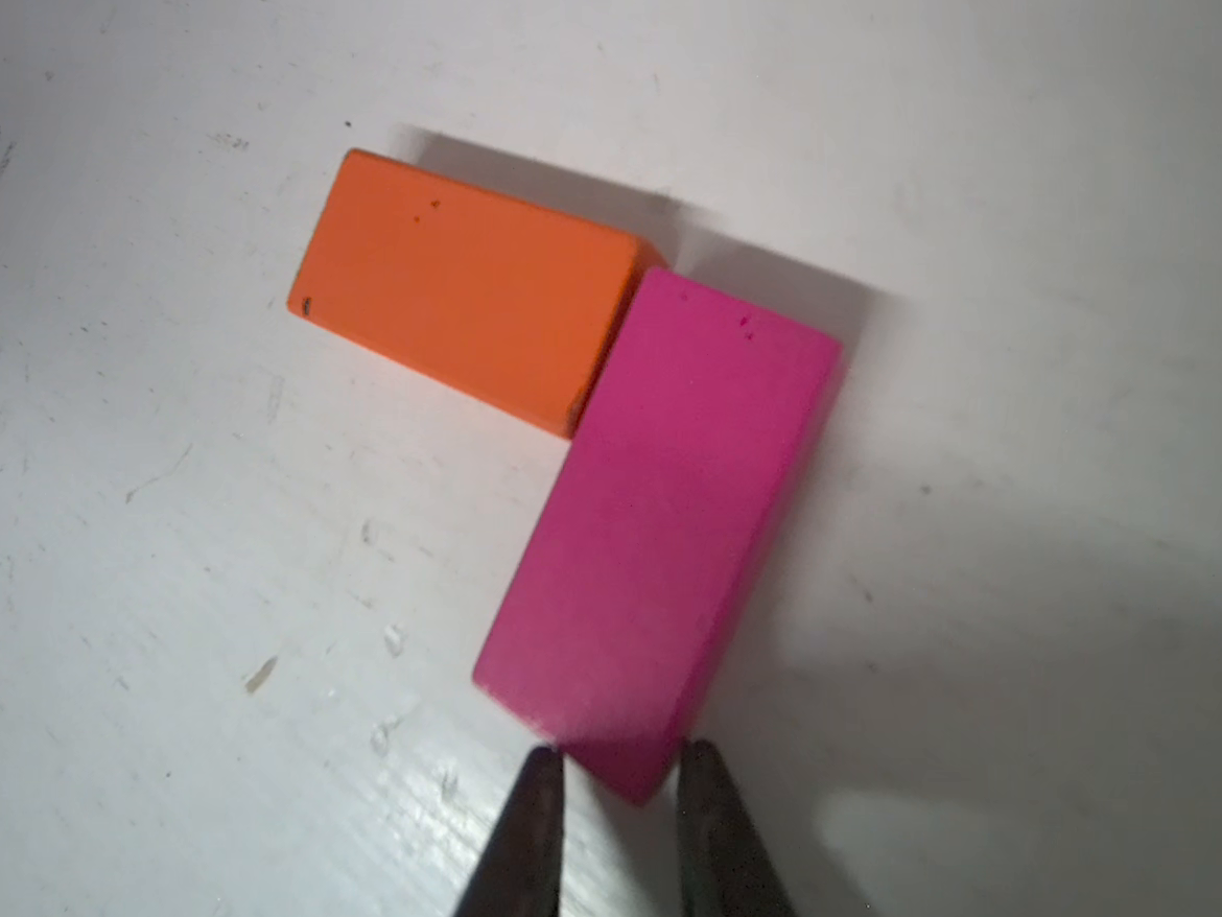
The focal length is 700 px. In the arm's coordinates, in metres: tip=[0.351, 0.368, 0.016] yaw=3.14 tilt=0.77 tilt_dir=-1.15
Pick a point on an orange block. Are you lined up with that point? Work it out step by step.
Orange block: at (465, 282)
Spot straight below the gripper: (625, 782)
Offset right in the picture ~ -0.022 m
Offset up in the picture ~ 0.066 m
Picture right, in the arm's axes = (cos(yaw), sin(yaw)) = (cos(3.14), sin(3.14)) = (-1.000, 0.002)
Picture up, in the arm's axes = (-sin(yaw), cos(yaw)) = (-0.002, -1.000)
Move = offset right * picture right + offset up * picture up = -0.022 * (-1.000, 0.002) + 0.066 * (-0.002, -1.000) = (0.022, -0.066) m
New position = tip + move = (0.351, 0.368) + (0.022, -0.066) = (0.373, 0.302) m
Distance to move = sqrt(0.022**2 + (-0.066)**2) = 0.070 m
Lined up (within 0.02 m)? 0.070 >= 0.02, so no
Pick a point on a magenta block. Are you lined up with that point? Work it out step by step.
Magenta block: at (654, 534)
Spot straight below the gripper: (625, 782)
Offset right in the picture ~ 0.008 m
Offset up in the picture ~ 0.031 m
Picture right, in the arm's axes = (cos(yaw), sin(yaw)) = (cos(3.14), sin(3.14)) = (-1.000, 0.002)
Picture up, in the arm's axes = (-sin(yaw), cos(yaw)) = (-0.002, -1.000)
Move = offset right * picture right + offset up * picture up = 0.008 * (-1.000, 0.002) + 0.031 * (-0.002, -1.000) = (-0.008, -0.031) m
New position = tip + move = (0.351, 0.368) + (-0.008, -0.031) = (0.343, 0.337) m
Distance to move = sqrt((-0.008)**2 + (-0.031)**2) = 0.032 m
Lined up (within 0.02 m)? 0.032 >= 0.02, so no
